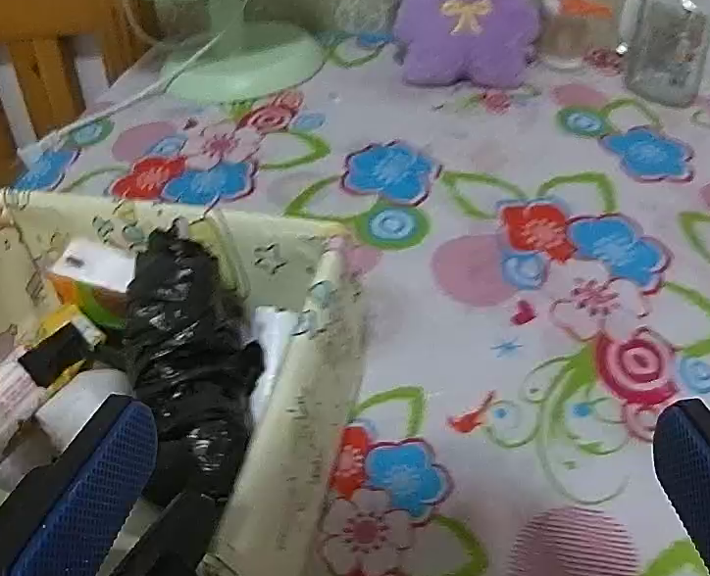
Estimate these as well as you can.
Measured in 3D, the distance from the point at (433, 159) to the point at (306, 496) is 30.8 cm.
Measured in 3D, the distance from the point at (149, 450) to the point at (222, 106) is 47.5 cm.
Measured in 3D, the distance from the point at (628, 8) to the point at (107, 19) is 61.5 cm.
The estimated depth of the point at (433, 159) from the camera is 45.3 cm.
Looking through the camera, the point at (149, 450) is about 11.2 cm away.
